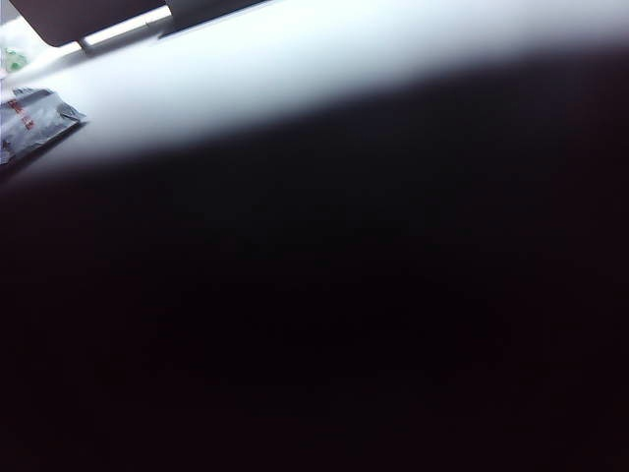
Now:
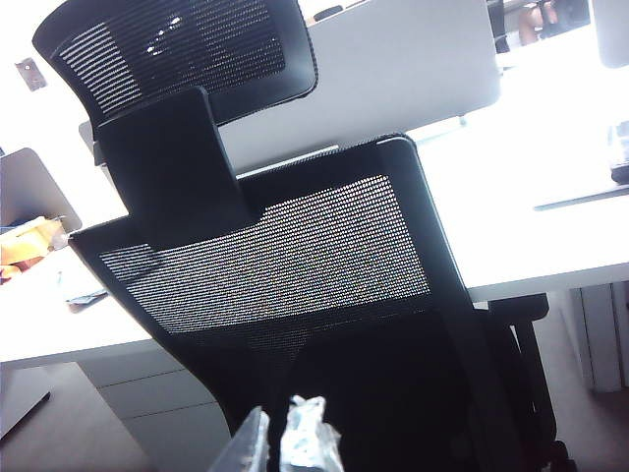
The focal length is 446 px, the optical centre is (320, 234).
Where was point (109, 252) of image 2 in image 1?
out of view
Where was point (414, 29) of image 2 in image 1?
out of view
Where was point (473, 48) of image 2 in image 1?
out of view
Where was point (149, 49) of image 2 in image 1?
out of view
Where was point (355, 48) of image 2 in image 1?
out of view
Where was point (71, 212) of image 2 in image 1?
out of view
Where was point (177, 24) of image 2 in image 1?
out of view
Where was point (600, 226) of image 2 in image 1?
out of view
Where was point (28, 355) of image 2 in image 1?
out of view
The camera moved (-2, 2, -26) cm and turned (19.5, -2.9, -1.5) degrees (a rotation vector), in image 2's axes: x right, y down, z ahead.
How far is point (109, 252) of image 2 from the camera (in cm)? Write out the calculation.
Same point in image 1: out of view, so can't triangulate
Depth by eye ≈ 57.3 cm
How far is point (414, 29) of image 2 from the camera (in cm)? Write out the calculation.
Same point in image 1: out of view, so can't triangulate
Depth by eye ≈ 106.0 cm
